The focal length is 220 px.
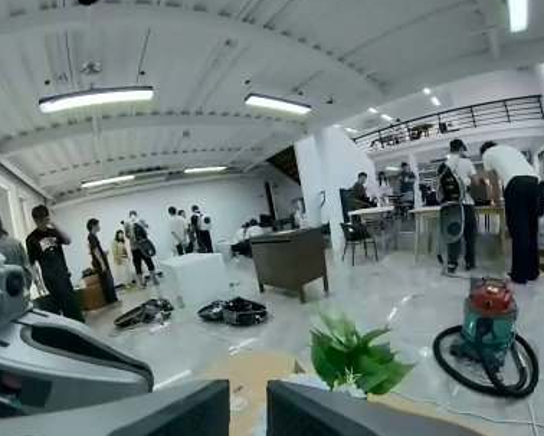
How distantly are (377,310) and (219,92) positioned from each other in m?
3.445

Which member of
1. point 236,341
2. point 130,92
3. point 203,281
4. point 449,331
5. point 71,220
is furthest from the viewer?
point 71,220

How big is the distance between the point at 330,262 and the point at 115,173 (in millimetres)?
4959

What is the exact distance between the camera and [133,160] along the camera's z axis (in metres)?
4.355

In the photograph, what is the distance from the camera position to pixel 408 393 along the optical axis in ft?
2.649

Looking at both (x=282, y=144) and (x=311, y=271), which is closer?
(x=311, y=271)

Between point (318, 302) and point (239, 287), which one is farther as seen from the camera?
point (239, 287)

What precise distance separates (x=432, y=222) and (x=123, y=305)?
18.142 feet

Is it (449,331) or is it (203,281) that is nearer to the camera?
(449,331)

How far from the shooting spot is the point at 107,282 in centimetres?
326.6

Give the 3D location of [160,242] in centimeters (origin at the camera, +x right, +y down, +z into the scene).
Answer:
(-287.7, 53.9, 521.1)

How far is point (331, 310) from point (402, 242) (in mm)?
2606

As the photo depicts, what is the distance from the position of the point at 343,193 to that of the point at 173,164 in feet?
13.482

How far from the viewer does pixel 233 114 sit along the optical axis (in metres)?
3.927

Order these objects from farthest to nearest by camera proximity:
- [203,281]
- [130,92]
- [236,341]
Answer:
[203,281], [130,92], [236,341]

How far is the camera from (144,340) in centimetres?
182.0

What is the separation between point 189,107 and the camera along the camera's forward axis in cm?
328.5

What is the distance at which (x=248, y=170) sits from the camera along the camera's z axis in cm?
646.3

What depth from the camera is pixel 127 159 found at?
428.5 cm

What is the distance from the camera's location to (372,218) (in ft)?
13.405

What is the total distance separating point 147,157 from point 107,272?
8.765 feet

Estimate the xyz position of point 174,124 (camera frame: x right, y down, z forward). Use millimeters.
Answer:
(-1511, -1572, 3347)

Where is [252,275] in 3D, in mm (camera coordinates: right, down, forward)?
(-343, 1020, 3787)
